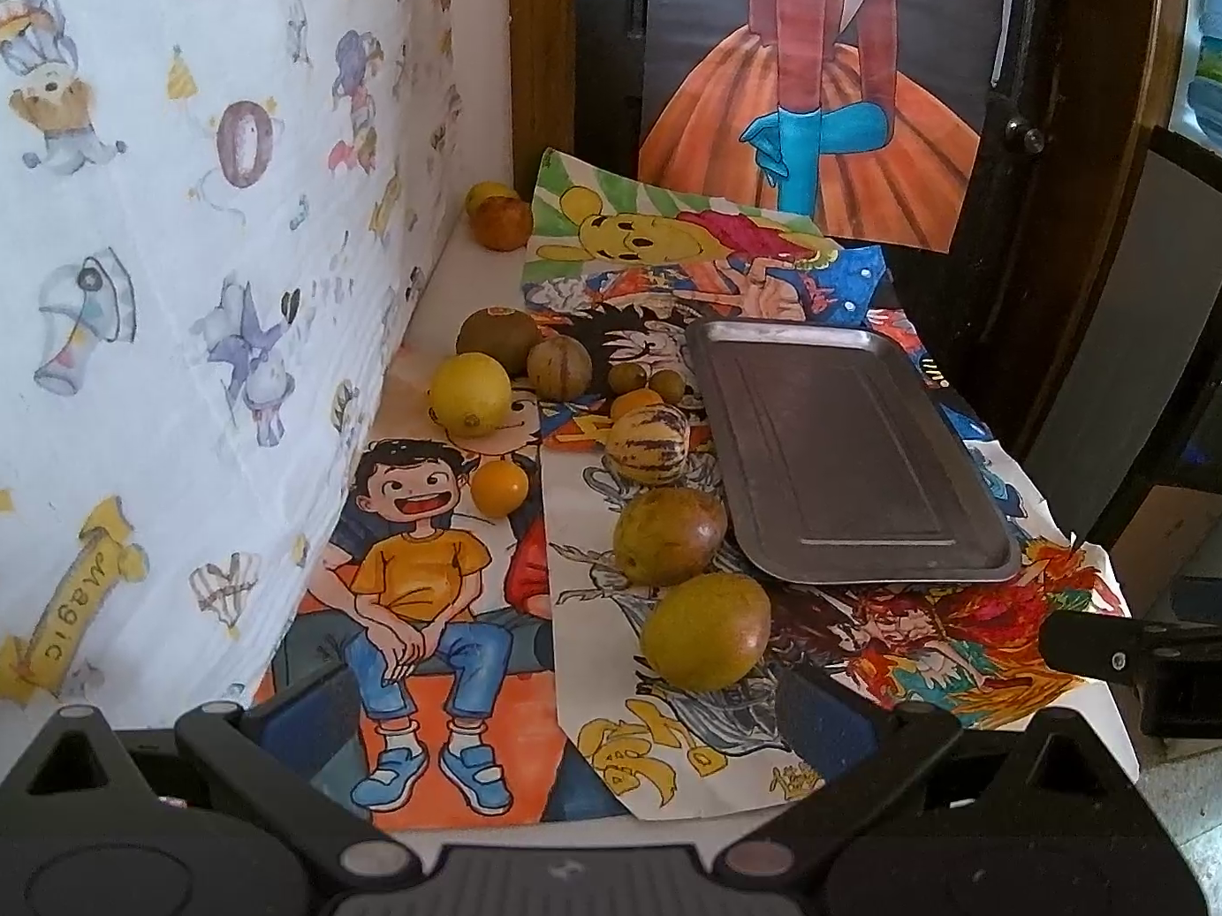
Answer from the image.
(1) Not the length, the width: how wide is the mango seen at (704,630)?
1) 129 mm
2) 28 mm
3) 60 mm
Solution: 3
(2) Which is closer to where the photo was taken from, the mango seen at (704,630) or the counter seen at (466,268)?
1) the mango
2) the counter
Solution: 1
